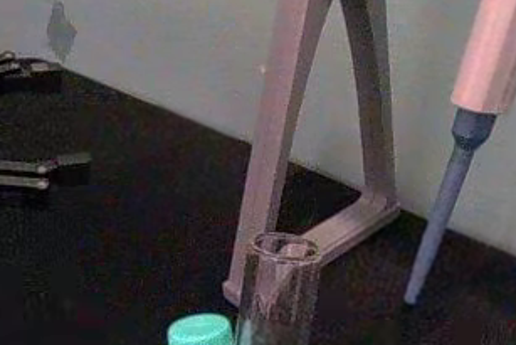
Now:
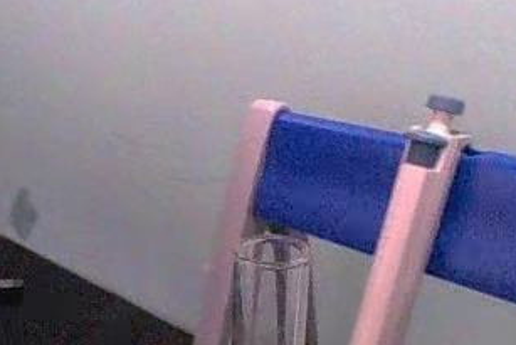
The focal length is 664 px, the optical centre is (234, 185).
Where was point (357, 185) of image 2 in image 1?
out of view
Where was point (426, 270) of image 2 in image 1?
out of view
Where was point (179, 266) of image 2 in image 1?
[231, 70]
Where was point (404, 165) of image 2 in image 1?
out of view
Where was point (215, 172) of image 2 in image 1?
out of view
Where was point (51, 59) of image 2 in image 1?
out of view
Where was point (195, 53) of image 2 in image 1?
out of view
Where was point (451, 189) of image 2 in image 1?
out of view
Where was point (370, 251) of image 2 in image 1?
out of view
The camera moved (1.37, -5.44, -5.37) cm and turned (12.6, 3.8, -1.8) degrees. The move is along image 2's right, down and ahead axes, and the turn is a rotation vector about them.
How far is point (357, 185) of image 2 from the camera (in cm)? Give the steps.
Match in image 1: out of view, so can't triangulate
Estimated depth ≈ 37.3 cm
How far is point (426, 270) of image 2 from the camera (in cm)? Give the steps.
Match in image 1: out of view, so can't triangulate
Estimated depth ≈ 34.2 cm
